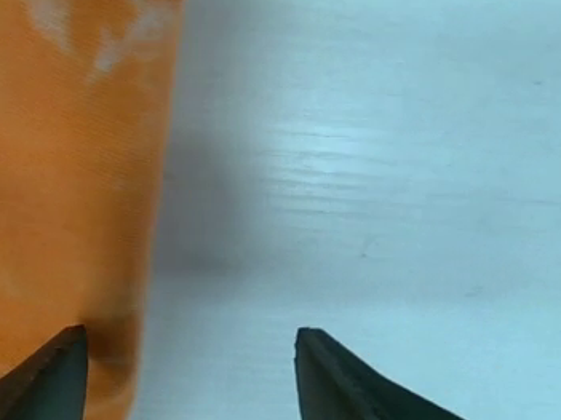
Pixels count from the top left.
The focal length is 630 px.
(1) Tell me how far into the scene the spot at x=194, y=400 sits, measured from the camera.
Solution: Approx. 205 millimeters.
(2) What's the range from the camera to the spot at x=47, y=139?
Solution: Approx. 134 millimeters.
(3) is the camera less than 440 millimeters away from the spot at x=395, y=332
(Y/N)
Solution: Y.
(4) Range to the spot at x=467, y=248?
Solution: Approx. 203 millimeters.
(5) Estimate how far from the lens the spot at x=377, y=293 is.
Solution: Approx. 203 millimeters.
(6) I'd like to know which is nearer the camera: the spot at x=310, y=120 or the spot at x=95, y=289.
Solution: The spot at x=95, y=289.
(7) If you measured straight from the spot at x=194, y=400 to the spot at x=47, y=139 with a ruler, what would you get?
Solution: Approx. 109 millimeters.
